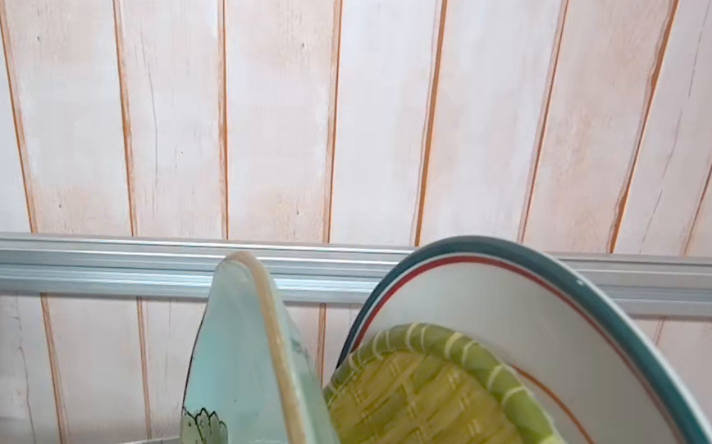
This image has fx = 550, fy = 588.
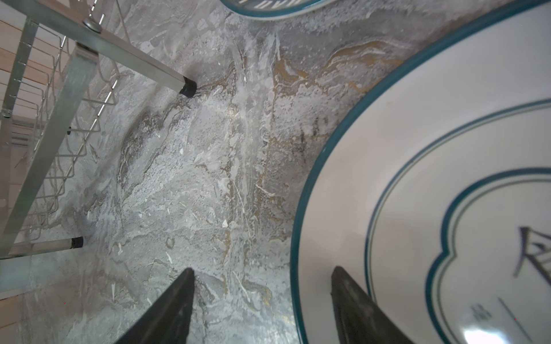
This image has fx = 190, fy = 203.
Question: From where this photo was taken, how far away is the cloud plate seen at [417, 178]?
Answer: Estimated at 0.083 m.

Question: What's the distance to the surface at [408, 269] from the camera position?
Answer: Looks like 0.084 m.

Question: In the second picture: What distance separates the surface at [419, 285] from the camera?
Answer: Roughly 0.082 m.

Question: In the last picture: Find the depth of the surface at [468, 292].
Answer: That's 0.074 m.

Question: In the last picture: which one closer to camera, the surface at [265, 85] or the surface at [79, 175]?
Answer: The surface at [265, 85] is closest.

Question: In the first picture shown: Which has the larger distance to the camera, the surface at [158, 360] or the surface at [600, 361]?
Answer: The surface at [158, 360] is further away.

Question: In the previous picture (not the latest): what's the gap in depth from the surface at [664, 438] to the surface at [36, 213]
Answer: By about 0.274 m.

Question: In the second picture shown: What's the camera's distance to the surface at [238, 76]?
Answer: 0.162 m or so.

